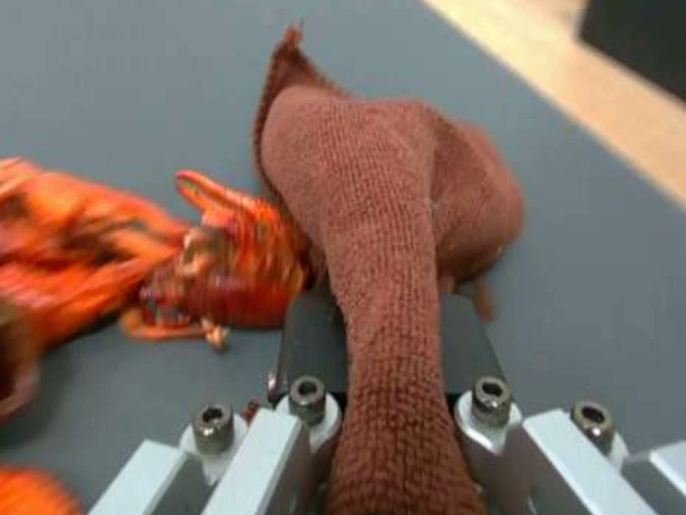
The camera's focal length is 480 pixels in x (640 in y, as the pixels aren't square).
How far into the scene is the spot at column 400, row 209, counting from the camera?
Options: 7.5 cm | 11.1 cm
11.1 cm
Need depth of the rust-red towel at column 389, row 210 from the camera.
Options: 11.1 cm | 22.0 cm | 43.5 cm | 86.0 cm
11.1 cm
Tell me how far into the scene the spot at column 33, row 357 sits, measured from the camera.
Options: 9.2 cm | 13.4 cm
13.4 cm
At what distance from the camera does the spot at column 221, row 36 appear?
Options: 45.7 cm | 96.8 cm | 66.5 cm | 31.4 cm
31.4 cm
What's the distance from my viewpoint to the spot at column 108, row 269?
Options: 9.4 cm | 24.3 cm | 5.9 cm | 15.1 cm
15.1 cm
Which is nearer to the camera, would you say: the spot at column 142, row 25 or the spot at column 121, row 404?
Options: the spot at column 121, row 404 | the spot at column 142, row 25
the spot at column 121, row 404
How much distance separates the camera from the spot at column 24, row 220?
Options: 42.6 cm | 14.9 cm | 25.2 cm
14.9 cm
